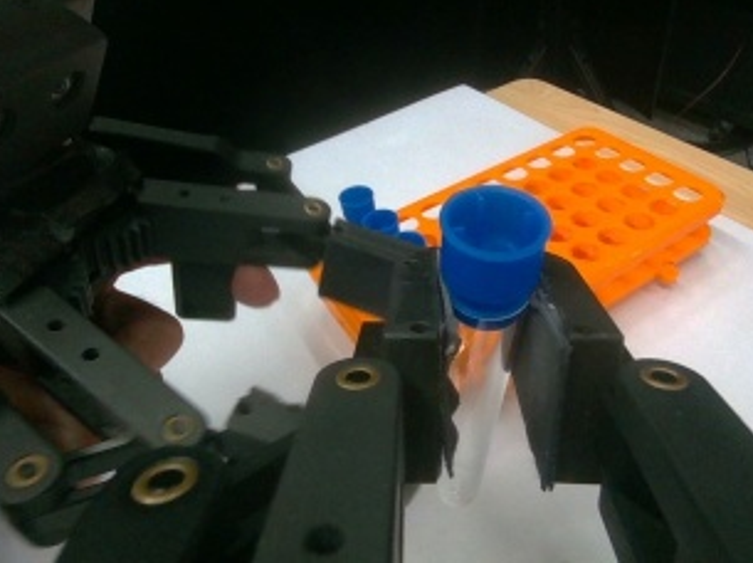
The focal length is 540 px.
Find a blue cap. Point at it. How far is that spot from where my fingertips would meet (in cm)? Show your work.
Where the fingertips would meet: at (468, 297), depth ≈ 11.2 cm
Blue cap: at (495, 218), depth ≈ 7.2 cm
Forward = object depth - fingertip depth = 7.2 - 11.2 = -4.0 cm
Right of the fingertips ≈ 0.0 cm
Down from the fingertips ≈ -1.3 cm
Distance = √(forward² + right² + down²) = √((-4.0)² + 0.0² + (-1.3)²) = 4.2 cm
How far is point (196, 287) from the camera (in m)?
0.17
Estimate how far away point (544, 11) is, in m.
1.46
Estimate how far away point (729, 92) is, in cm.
141.1
